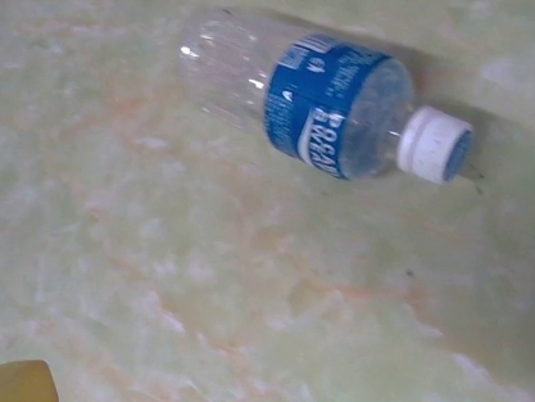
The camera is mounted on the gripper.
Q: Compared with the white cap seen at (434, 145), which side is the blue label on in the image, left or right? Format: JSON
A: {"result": "left"}
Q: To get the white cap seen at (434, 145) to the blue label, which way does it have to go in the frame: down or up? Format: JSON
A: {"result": "up"}
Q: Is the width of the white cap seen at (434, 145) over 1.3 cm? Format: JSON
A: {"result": true}
